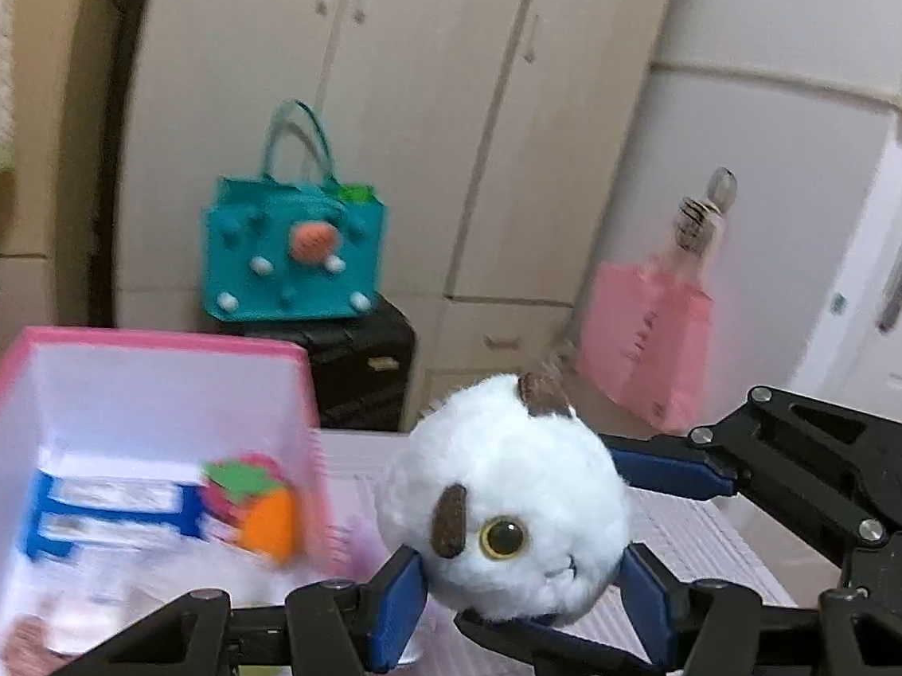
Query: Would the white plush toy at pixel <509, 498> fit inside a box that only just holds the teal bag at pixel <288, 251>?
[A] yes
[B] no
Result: A
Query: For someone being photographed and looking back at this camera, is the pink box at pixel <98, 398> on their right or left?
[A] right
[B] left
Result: A
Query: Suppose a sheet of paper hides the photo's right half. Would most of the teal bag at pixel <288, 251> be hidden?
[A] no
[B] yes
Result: A
